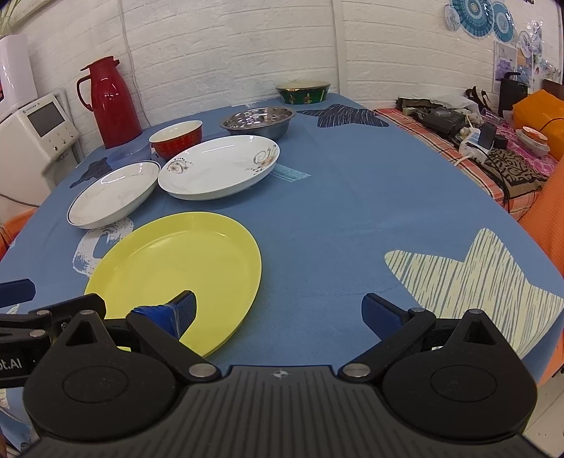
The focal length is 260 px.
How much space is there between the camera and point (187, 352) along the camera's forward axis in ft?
0.206

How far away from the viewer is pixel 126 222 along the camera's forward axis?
0.326 metres

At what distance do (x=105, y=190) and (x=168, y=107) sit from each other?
1.648 ft

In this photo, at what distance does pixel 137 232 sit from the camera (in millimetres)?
270

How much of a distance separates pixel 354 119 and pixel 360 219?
1.214 feet

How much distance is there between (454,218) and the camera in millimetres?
258

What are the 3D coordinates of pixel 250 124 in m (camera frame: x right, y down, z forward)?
(-0.064, -0.212, 0.501)

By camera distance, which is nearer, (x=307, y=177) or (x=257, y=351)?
(x=257, y=351)

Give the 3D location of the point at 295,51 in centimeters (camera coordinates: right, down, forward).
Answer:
(4.5, -58.0, 71.5)

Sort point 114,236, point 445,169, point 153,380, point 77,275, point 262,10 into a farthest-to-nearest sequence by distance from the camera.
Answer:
1. point 262,10
2. point 445,169
3. point 114,236
4. point 77,275
5. point 153,380

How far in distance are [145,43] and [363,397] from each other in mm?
954

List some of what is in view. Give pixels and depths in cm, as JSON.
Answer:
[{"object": "red thermos", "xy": [107, 102], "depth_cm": 59.9}]

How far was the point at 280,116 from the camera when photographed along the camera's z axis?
481mm

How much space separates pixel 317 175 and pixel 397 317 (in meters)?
0.283

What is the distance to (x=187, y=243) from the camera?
27.2cm

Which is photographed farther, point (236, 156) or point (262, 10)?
point (262, 10)

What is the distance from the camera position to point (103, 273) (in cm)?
23.3

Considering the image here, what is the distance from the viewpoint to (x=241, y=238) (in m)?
0.251
